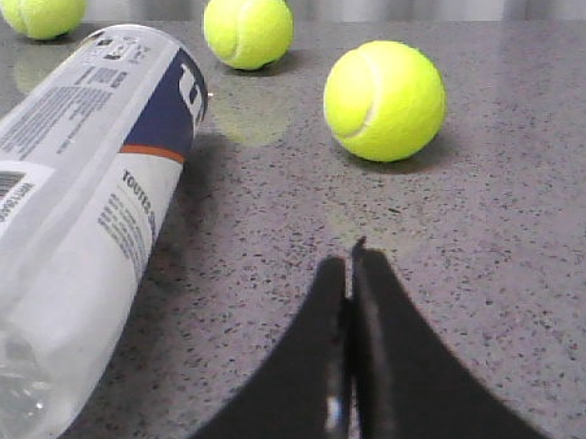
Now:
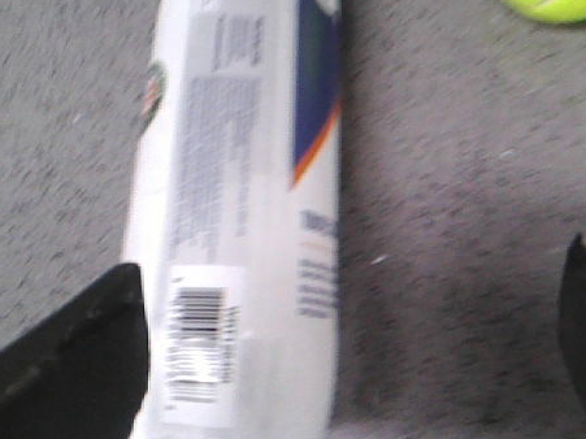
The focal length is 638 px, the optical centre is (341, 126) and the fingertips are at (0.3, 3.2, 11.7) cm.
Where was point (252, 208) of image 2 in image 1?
[76, 142]
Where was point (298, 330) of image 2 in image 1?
[91, 230]
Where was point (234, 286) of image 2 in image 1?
[36, 174]
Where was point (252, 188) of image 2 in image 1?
[81, 134]
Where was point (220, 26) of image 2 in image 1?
[89, 69]
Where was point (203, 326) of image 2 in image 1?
out of view
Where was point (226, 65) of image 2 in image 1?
[86, 83]
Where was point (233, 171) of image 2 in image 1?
[68, 124]
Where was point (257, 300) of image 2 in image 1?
[56, 189]
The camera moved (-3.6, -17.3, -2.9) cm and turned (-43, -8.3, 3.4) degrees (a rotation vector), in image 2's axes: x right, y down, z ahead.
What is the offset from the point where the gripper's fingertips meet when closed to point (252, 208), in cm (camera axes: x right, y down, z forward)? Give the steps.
In image 1: (76, 142)
Lens distortion: small
Without the rotation = (76, 142) rotated by (43, 8.3, -3.4) degrees = (104, -402)
Disparity in y = -402 - 208 = -610 px
Pixels from centre = -402 - 126 = -528 px
Depth = (focal length · move down - pixels from centre · move ahead) / disparity = (638 · (-17.3) - (-528) · (-2.9)) / (-610) = (-11037.4 - 1531.2) / (-610) = -12568.6 / (-610) = 20.6 cm
Right of the camera = (x - centre x) · depth / focal length = (252 - 341) · 20.6 / 638 = -2.9 cm
Down from the camera = (y - centre y) · depth / focal length = (208 - 126) · 20.6 / 638 = 2.6 cm
From the fingertips = (right, down, depth) - fingertips = (-2.9, 2.6, 20.6) - (0.3, 3.2, 11.7) = (-3.2, -0.6, 8.9) cm
Between the fingers? no
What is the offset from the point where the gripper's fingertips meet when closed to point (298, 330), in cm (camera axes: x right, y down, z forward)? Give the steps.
In image 1: (91, 230)
Lens distortion: small
Without the rotation = (91, 230) rotated by (43, 8.3, -3.4) degrees = (155, -277)
Disparity in y = -277 - 330 = -607 px
Pixels from centre = -277 - 126 = -403 px
Depth = (focal length · move down - pixels from centre · move ahead) / disparity = (638 · (-17.3) - (-403) · (-2.9)) / (-607) = (-11037.4 - 1168.7) / (-607) = -12206.1 / (-607) = 20.1 cm
Right of the camera = (x - centre x) · depth / focal length = (298 - 341) · 20.1 / 638 = -1.4 cm
Down from the camera = (y - centre y) · depth / focal length = (330 - 126) · 20.1 / 638 = 6.4 cm
From the fingertips = (right, down, depth) - fingertips = (-1.4, 6.4, 20.1) - (0.3, 3.2, 11.7) = (-1.7, 3.2, 8.4) cm
Between the fingers? no
